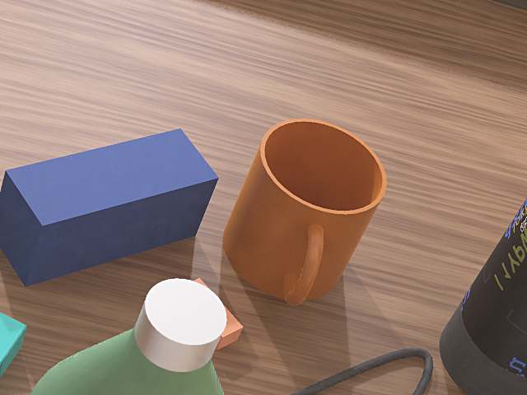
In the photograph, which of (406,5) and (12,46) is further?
(406,5)

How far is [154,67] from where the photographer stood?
1.054 m

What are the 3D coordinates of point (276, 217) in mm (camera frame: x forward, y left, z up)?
(876, -9, -13)

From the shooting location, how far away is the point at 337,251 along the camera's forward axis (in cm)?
89.3

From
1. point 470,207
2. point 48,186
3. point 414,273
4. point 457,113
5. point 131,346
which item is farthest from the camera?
point 457,113

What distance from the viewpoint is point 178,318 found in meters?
0.462

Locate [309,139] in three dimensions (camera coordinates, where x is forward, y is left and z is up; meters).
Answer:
(0.932, -0.032, 0.041)

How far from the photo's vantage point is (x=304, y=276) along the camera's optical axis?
2.801 ft

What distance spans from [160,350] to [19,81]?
0.571 m

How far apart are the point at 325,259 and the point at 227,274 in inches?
2.86

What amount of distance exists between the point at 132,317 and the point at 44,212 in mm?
96

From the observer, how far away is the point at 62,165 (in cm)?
85.8

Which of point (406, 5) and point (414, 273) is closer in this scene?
point (414, 273)

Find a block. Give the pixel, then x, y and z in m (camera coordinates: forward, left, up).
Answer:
[102, 205], at (0.844, 0.104, -0.005)

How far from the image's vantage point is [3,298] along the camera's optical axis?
0.844 meters

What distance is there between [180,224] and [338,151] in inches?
4.90

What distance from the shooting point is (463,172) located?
108.1 centimetres

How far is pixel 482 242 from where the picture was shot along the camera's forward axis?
1027mm
